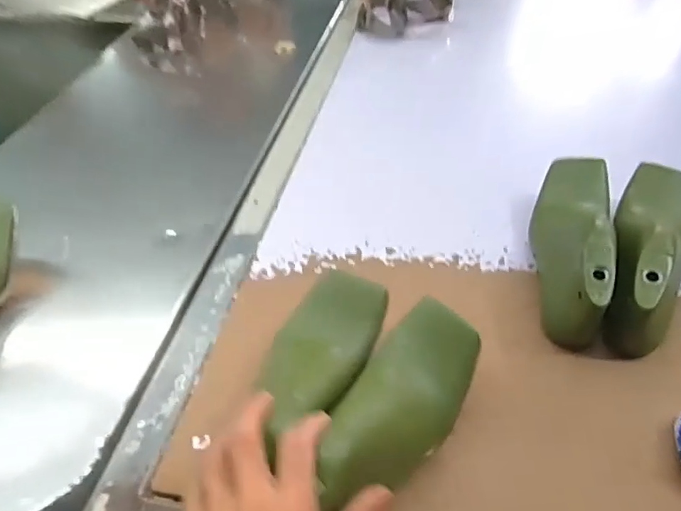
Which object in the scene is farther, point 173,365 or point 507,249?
point 507,249

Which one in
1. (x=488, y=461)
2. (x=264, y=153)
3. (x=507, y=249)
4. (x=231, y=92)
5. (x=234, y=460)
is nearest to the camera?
(x=234, y=460)

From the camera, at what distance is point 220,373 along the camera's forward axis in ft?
1.621

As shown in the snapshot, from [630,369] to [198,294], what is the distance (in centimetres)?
43.6

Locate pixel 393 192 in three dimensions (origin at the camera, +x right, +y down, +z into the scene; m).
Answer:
(0.070, -0.079, 0.669)

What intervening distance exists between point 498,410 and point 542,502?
82 mm

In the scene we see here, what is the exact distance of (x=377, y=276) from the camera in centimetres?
56.4

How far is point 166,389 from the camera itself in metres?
0.484

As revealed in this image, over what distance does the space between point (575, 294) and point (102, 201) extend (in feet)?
2.595

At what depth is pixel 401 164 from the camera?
2.316ft

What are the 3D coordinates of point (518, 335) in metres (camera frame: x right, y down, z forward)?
(0.178, 0.081, 0.500)

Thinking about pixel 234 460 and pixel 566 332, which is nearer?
pixel 234 460

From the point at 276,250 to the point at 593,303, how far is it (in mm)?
340

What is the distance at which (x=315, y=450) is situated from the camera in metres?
0.314

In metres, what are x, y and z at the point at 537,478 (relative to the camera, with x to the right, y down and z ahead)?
(0.158, 0.180, 0.393)

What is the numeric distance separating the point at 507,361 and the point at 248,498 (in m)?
0.286

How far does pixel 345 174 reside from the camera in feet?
2.291

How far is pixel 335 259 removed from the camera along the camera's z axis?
586mm

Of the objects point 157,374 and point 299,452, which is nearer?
point 299,452

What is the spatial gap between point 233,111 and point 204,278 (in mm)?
774

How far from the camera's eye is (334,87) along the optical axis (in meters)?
0.856

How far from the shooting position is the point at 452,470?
0.410 m

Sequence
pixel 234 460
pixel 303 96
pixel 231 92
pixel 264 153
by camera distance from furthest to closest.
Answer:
pixel 231 92
pixel 303 96
pixel 264 153
pixel 234 460
